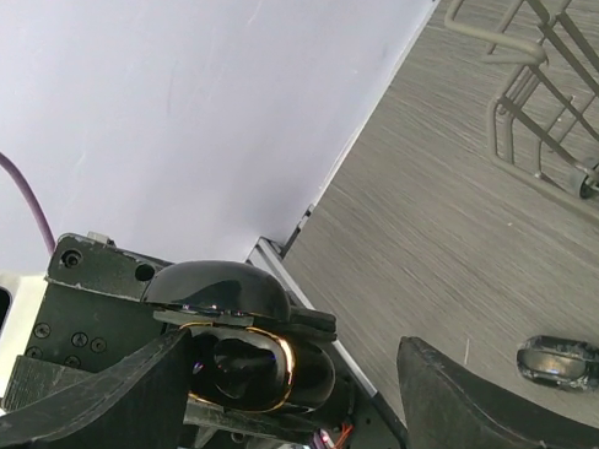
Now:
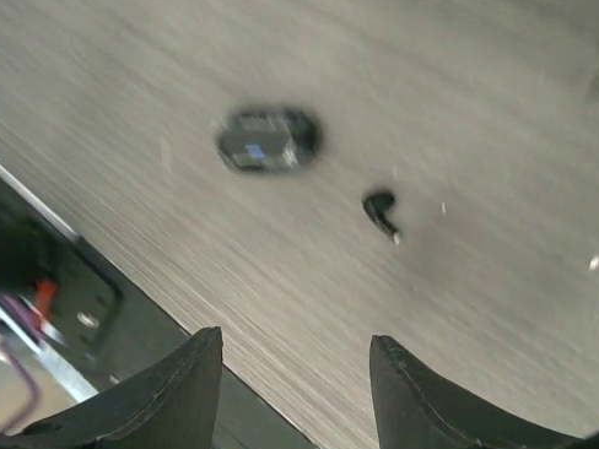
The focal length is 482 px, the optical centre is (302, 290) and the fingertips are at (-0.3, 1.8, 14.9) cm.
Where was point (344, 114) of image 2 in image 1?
out of view
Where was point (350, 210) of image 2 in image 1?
out of view
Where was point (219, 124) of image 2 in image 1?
[517, 339]
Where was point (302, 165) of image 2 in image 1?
[593, 389]
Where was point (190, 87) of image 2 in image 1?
[498, 308]
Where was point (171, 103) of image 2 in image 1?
[480, 317]
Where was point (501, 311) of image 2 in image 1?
out of view
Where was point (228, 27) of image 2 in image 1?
[538, 271]
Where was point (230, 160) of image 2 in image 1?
[524, 369]
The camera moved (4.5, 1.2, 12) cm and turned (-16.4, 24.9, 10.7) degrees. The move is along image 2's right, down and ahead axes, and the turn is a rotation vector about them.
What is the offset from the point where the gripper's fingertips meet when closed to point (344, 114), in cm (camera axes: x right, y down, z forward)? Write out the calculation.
Same point in image 1: out of view, so can't triangulate
Estimated depth ≈ 28.3 cm
Right of the camera = (x − centre x) × depth ÷ focal length = (344 − 302) × 28.3 ÷ 482 = 2.5 cm
Down from the camera = (y − centre y) × depth ÷ focal length = (114 − 290) × 28.3 ÷ 482 = -10.3 cm
Offset = (right, down, depth) − fingertips = (2.5, -10.3, 28.3) − (-0.3, 1.8, 14.9) = (2.8, -12.1, 13.4) cm
Between the fingers? no
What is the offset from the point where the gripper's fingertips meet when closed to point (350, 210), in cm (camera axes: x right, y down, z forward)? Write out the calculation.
Same point in image 1: out of view, so can't triangulate
Estimated depth ≈ 28.9 cm
Right of the camera = (x − centre x) × depth ÷ focal length = (350 − 302) × 28.9 ÷ 482 = 2.9 cm
Down from the camera = (y − centre y) × depth ÷ focal length = (210 − 290) × 28.9 ÷ 482 = -4.8 cm
Offset = (right, down, depth) − fingertips = (2.9, -4.8, 28.9) − (-0.3, 1.8, 14.9) = (3.2, -6.6, 14.0) cm
Between the fingers? no
